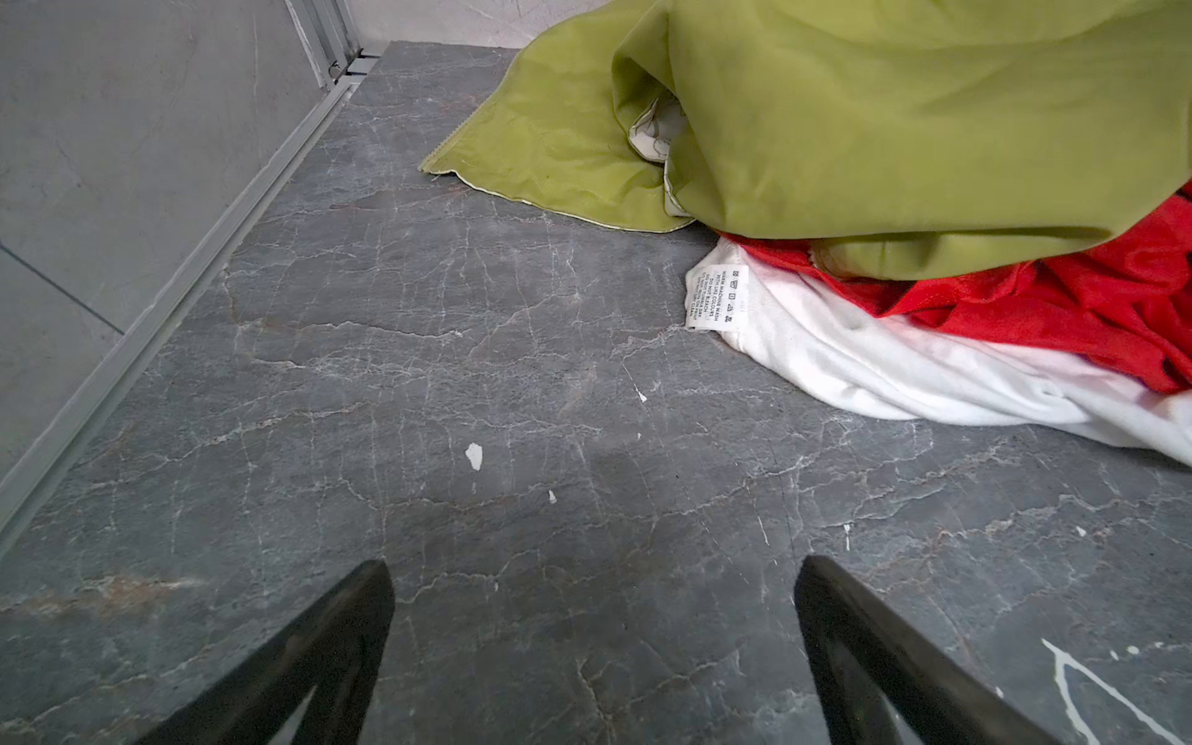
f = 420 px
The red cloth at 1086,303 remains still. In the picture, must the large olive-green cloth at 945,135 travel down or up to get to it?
down

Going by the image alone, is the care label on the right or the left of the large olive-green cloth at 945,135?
left

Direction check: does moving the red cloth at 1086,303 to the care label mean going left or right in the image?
left

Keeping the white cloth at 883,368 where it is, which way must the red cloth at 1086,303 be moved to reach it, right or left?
left

